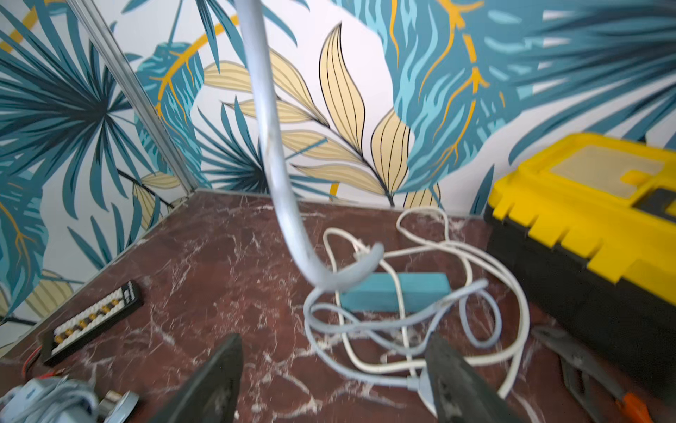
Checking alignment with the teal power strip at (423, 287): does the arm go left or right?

I'm going with right.

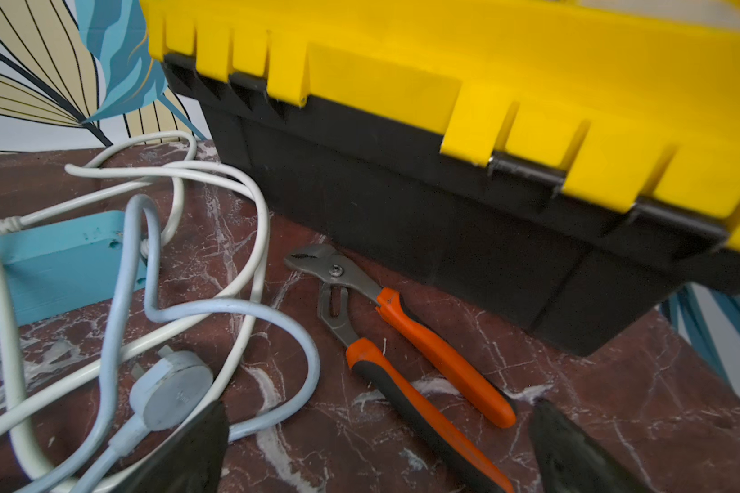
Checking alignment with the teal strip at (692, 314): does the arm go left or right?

I'm going with right.

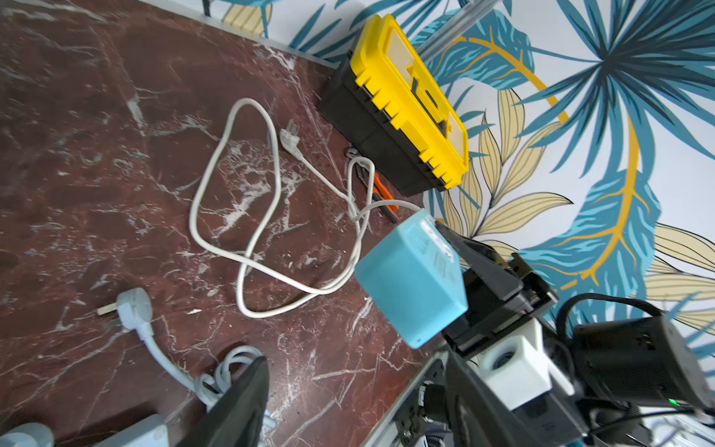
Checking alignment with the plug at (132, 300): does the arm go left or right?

I'm going with left.

